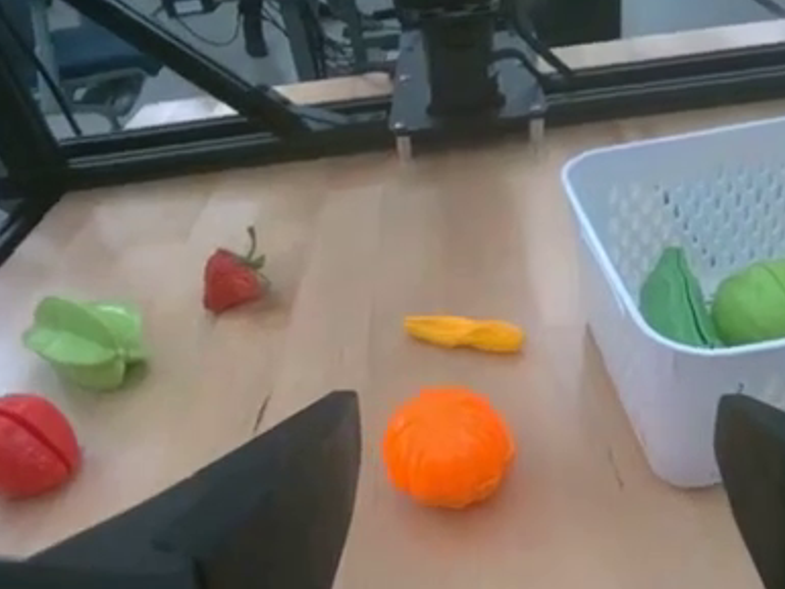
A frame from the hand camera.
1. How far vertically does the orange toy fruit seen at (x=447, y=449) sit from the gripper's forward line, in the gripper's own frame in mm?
83 mm down
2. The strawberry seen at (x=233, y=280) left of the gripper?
yes
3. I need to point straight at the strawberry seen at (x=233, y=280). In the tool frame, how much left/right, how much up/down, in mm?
158 mm left / 60 mm down
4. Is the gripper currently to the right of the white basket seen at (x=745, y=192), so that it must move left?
no
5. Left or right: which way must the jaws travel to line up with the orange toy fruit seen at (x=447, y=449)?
left
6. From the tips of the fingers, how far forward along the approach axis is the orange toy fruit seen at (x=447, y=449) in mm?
128 mm
